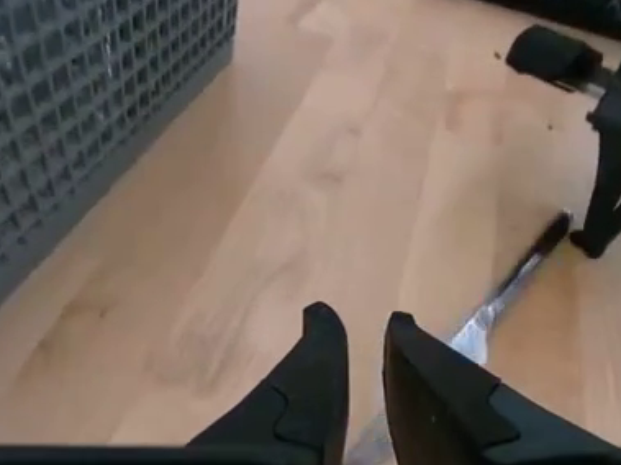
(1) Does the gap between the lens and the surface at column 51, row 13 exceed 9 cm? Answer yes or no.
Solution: yes
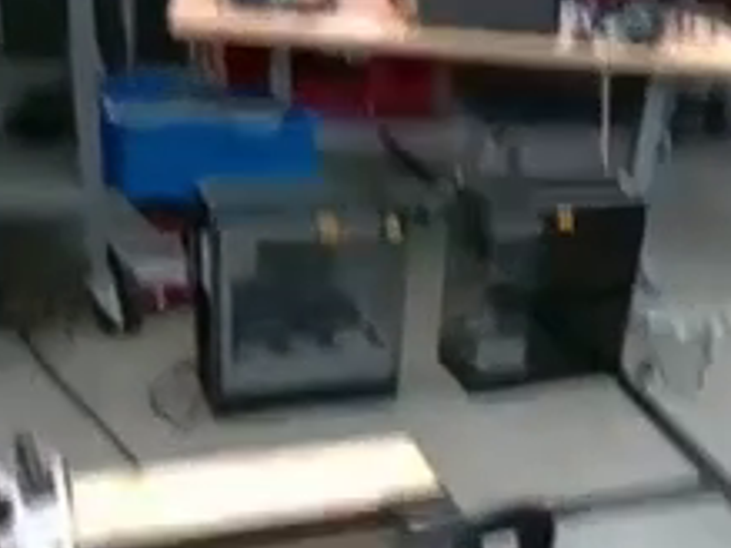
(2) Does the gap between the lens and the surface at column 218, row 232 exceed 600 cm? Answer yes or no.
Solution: no
